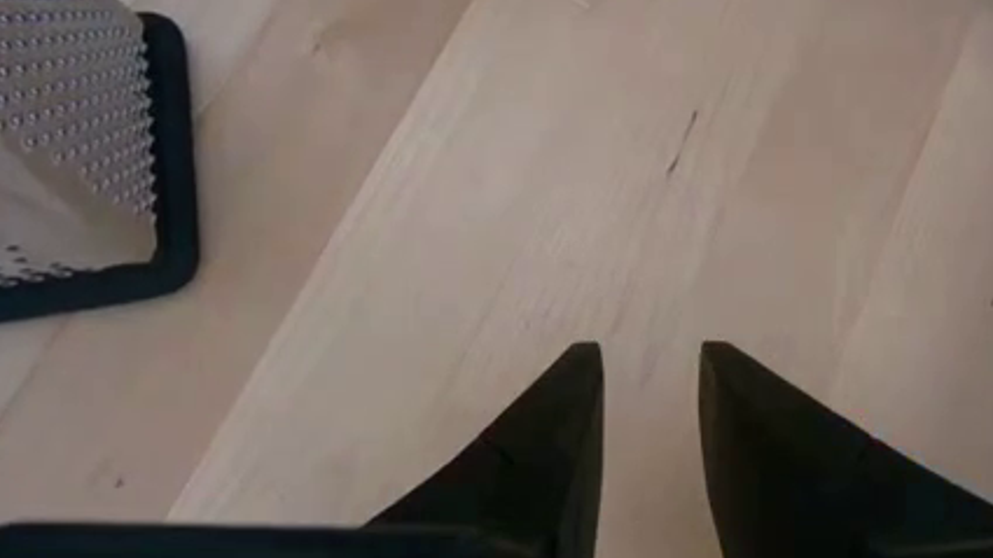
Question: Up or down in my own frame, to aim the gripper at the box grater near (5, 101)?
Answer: Up.

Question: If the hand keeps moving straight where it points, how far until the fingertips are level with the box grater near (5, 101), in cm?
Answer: About 3.8 centimeters.

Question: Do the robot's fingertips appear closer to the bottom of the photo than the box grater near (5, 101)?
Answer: Yes.

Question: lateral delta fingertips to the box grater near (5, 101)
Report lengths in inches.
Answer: Left by 4.4 inches.

